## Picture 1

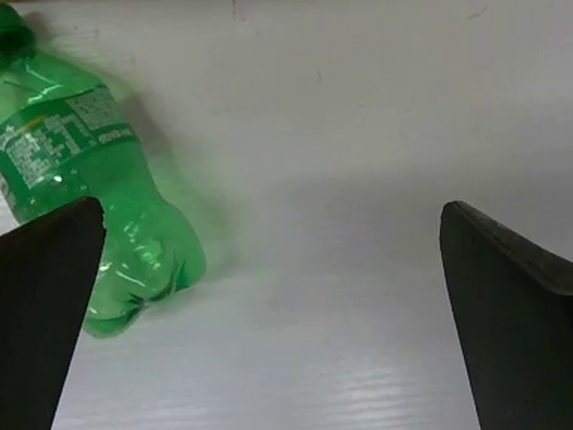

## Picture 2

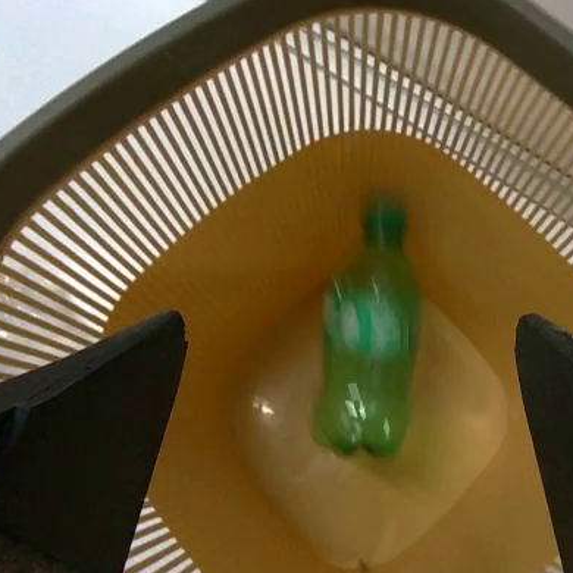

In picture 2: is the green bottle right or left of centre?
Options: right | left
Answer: right
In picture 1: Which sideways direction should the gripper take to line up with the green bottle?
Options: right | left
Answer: left
